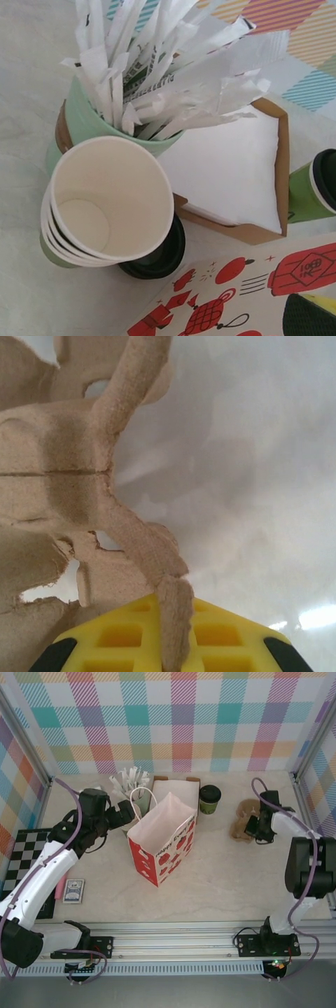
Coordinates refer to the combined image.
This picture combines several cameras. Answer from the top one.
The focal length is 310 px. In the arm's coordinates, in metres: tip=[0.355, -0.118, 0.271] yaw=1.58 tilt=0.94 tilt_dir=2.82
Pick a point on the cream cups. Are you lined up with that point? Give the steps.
Cream cups: pixel (104, 199)
Going straight down, the gripper lands at: (24, 324)
Offset right in the image ≈ 0.051 m
Offset up in the image ≈ 0.110 m
Image right, in the arm's axes = (cos(yaw), sin(yaw)) = (cos(1.58), sin(1.58)) = (-0.009, 1.000)
Image up, in the arm's axes = (-sin(yaw), cos(yaw)) = (-1.000, -0.009)
Move = offset right · image right + offset up · image up = 0.051 · (-0.009, 1.000) + 0.110 · (-1.000, -0.009) = (-0.110, 0.050) m
New position = tip + move = (0.355, -0.118) + (-0.110, 0.050) = (0.245, -0.068) m
Length of the move = √((-0.110)² + 0.050²) = 0.121 m
Lined up (within 0.02 m)? 0.121 ≥ 0.02, so no
